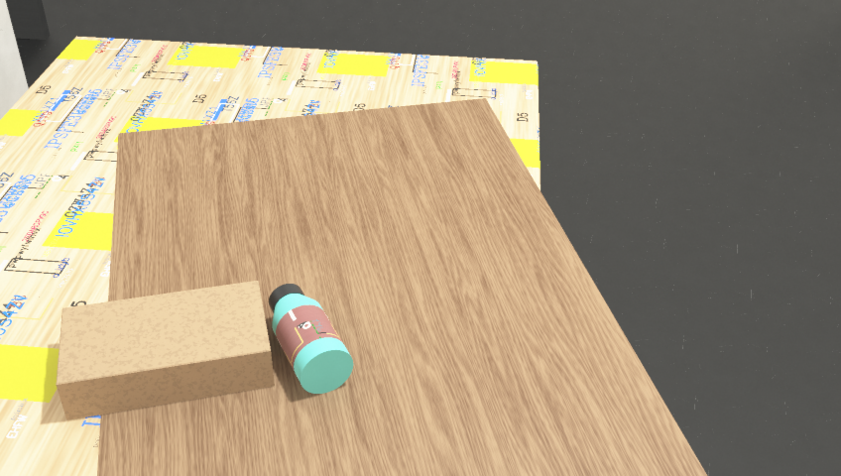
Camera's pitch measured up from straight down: 53°
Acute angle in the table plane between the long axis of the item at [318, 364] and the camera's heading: 26°
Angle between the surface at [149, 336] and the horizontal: 0°
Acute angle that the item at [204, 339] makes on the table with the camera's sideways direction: 14°
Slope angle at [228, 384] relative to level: 90°
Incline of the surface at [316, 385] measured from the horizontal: 90°
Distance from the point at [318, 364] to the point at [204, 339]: 9 cm
